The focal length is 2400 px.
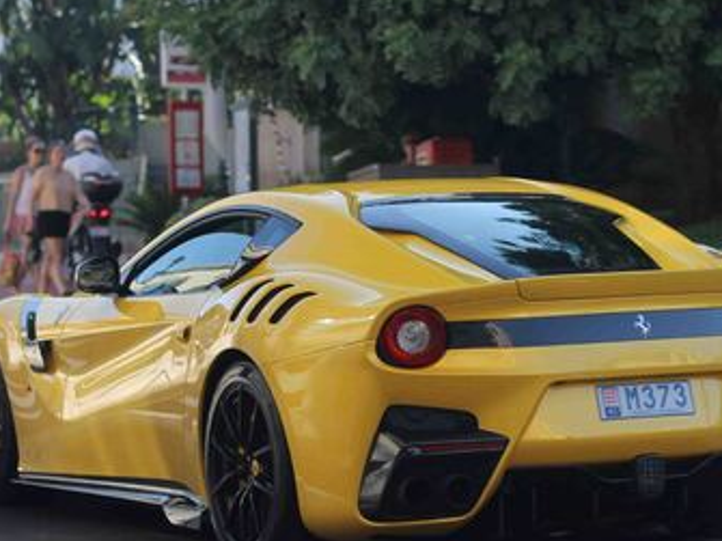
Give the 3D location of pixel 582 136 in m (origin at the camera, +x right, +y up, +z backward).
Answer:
(2.50, 1.51, -26.96)

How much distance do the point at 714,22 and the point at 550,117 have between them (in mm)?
2947

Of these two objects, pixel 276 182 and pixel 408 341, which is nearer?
pixel 408 341

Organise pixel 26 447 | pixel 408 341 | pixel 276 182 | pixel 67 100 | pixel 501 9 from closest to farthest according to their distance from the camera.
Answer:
pixel 408 341, pixel 26 447, pixel 501 9, pixel 276 182, pixel 67 100

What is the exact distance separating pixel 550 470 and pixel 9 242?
60.3 feet

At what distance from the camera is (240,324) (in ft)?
25.9

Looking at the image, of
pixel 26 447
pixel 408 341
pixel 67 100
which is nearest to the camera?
pixel 408 341

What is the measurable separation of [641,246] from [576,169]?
1848cm

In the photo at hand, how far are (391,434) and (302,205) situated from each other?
136 cm

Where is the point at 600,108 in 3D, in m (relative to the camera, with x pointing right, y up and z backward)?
(2.96, 2.00, -29.60)

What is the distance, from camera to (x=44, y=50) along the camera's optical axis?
180 ft

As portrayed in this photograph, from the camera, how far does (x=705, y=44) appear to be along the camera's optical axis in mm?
21875

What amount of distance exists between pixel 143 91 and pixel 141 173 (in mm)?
15268

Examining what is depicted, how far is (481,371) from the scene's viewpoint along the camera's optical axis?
23.9ft

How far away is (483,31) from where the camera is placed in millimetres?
22069

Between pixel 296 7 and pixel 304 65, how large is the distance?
0.64m

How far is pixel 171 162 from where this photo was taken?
30451 millimetres

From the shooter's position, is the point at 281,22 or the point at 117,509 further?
the point at 281,22

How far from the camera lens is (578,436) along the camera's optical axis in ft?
24.1

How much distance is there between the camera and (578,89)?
82.4ft

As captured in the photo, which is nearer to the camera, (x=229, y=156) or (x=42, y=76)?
(x=229, y=156)

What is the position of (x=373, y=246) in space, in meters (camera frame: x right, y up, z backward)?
(0.04, 0.08, -7.85)

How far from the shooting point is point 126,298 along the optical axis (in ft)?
29.9
